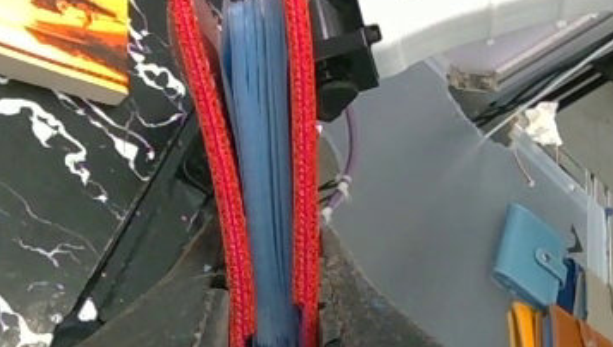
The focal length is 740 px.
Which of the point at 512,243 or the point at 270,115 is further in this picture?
the point at 512,243

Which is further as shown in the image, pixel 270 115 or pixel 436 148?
pixel 436 148

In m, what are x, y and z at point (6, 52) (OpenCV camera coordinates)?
(-0.196, -0.079, 0.473)

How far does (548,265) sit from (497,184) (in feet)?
0.335

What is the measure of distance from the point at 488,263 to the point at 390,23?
341 mm

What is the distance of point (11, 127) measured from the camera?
1.571 feet

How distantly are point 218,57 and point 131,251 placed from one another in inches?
16.16

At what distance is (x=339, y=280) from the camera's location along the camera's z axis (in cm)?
10.5

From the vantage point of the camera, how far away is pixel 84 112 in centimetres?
52.2

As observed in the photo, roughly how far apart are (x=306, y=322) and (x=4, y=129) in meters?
0.422

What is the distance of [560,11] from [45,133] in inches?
14.34

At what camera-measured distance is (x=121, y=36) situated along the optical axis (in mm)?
546

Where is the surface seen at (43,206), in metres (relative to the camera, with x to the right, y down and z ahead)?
(-0.168, 0.021, 0.471)

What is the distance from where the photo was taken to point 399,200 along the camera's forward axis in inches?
28.05

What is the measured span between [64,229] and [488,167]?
515 mm

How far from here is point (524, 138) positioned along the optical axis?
92.2 centimetres

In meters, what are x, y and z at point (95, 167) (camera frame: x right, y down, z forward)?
(-0.146, -0.004, 0.509)

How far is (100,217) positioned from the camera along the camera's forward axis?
49.6cm

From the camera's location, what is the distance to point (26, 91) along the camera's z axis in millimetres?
497

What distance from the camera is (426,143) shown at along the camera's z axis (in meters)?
0.782
